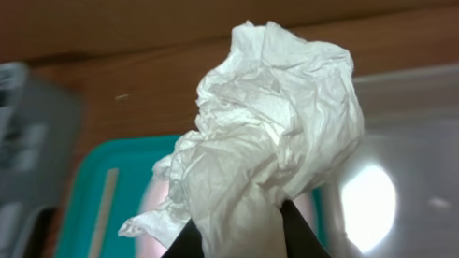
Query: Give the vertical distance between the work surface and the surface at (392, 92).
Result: around 0.054 m
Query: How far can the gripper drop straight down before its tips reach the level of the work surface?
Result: around 0.237 m
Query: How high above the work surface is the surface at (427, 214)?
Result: around 0.000 m
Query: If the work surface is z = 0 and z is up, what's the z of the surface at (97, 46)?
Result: around 0.027 m
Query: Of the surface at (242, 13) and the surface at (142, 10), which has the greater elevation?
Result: the surface at (142, 10)
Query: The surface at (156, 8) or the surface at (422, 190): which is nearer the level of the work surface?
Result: the surface at (422, 190)
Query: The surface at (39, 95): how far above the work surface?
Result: around 0.067 m
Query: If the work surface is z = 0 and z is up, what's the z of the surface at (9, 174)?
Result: around 0.071 m
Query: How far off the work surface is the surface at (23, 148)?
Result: around 0.063 m
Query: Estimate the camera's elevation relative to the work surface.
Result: around 0.333 m
